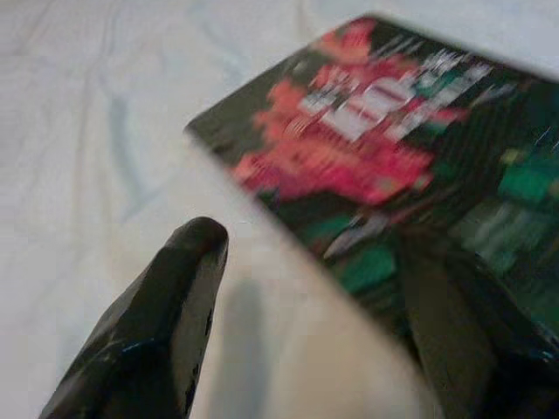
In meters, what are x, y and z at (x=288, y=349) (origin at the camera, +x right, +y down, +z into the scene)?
(0.002, 0.049, 0.127)

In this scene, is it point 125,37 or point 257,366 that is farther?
point 125,37

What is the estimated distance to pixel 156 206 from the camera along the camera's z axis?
0.606 feet

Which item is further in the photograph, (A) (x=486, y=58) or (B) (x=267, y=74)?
(B) (x=267, y=74)

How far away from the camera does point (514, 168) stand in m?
0.132

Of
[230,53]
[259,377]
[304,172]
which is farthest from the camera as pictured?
[230,53]

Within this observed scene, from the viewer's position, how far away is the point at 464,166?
0.139 meters

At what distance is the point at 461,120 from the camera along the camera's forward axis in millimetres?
155

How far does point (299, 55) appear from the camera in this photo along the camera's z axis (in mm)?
248

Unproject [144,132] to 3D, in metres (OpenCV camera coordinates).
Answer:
(-0.091, -0.052, 0.235)

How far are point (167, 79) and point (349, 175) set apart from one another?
7.72 inches

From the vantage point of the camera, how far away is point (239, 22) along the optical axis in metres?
0.335

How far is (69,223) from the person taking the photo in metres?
0.188

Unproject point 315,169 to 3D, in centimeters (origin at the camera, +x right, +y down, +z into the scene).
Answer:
(1.6, -1.9, 16.6)

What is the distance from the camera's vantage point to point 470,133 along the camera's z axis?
149mm

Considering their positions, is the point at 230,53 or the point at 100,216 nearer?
the point at 100,216

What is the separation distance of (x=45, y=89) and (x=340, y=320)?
33.3 cm

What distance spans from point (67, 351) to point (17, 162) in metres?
0.163

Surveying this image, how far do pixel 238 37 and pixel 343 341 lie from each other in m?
0.279

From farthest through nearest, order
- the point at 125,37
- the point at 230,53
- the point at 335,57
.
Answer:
the point at 125,37 → the point at 230,53 → the point at 335,57

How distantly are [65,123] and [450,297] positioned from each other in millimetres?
287

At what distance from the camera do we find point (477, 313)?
0.207 feet

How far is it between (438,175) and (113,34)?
391mm
